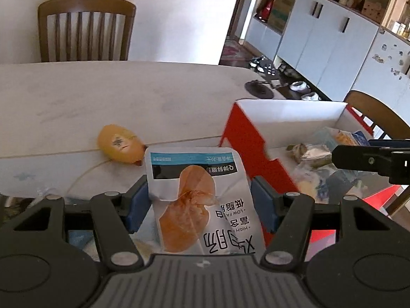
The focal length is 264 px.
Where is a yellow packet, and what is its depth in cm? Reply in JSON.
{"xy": [120, 144], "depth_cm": 35.4}
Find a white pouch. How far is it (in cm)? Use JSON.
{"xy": [202, 200], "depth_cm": 13.7}
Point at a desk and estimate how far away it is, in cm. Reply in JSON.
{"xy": [29, 109], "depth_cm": 41.8}
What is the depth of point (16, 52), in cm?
102.4
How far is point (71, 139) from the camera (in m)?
0.391
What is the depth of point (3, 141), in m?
0.340
